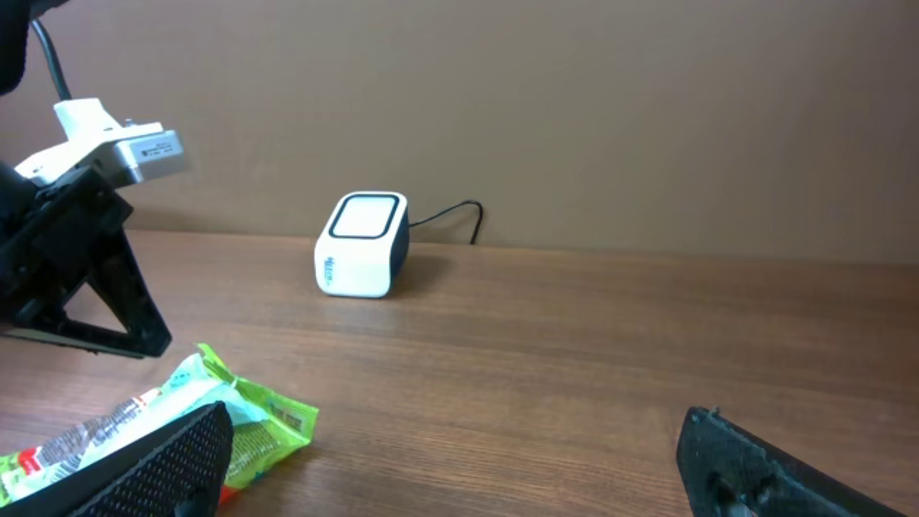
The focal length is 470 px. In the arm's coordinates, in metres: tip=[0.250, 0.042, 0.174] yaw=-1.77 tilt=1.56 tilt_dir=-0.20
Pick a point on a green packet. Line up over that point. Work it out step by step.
Green packet: pixel (273, 418)
Spot straight below the gripper: below the image
Offset right in the image ≈ -0.123 m
Offset up in the image ≈ 0.154 m
Image right, in the arm's axes = (cos(yaw), sin(yaw)) = (cos(-1.77), sin(-1.77)) = (-0.198, -0.980)
Image up, in the arm's axes = (-sin(yaw), cos(yaw)) = (0.980, -0.198)
Move = offset right × image right + offset up × image up = -0.123 × (-0.198, -0.980) + 0.154 × (0.980, -0.198) = (0.175, 0.090) m
Target = tip + move = (0.250, 0.042) + (0.175, 0.090) = (0.425, 0.132) m
Length of the move = √(0.175² + 0.090²) = 0.197 m
Lined up before moving (within 0.02 m)? 0.197 ≥ 0.02, so no
